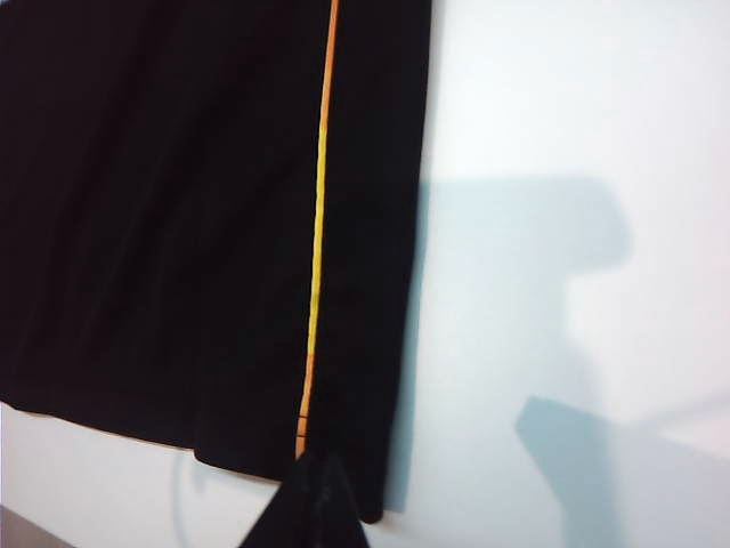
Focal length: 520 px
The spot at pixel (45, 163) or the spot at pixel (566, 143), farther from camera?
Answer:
The spot at pixel (45, 163)
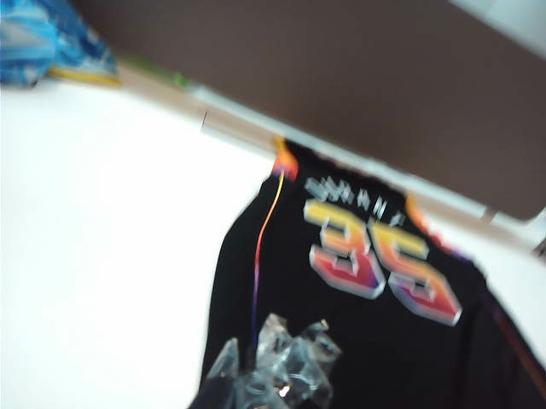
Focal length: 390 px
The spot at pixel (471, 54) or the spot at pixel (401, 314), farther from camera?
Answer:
The spot at pixel (471, 54)
